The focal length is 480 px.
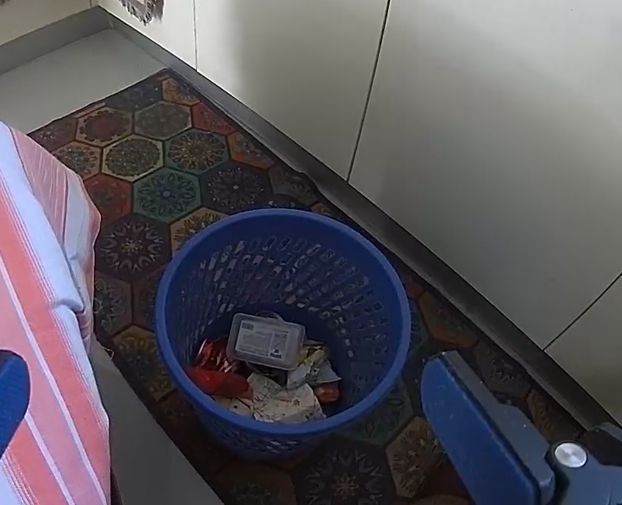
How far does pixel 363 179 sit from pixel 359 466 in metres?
0.43

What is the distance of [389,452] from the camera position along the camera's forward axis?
24.68 inches

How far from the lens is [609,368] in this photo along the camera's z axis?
55.8 cm

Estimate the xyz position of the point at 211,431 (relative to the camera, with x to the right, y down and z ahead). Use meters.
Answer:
(-0.115, 0.225, 0.553)

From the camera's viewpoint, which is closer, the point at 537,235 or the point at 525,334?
the point at 537,235

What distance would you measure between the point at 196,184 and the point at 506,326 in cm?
59.6

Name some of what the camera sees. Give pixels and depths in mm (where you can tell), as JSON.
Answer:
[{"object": "clear plastic box", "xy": [268, 338]}, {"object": "patterned rug", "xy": [171, 172], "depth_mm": 863}, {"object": "blue perforated waste basket", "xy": [376, 287], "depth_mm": 519}]

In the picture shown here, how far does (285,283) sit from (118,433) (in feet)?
1.01

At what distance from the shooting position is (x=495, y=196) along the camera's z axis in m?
0.57

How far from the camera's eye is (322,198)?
87.6 cm

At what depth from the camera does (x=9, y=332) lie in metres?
0.18

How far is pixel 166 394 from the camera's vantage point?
628 mm

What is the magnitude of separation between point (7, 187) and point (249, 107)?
0.66 m

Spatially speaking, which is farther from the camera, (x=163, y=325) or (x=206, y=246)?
(x=206, y=246)

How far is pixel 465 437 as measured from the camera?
3.61 inches

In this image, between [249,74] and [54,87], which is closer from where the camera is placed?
[249,74]

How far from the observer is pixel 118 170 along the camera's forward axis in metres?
0.85

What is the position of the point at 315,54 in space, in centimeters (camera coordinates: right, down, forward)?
(1.4, -28.6, 65.2)
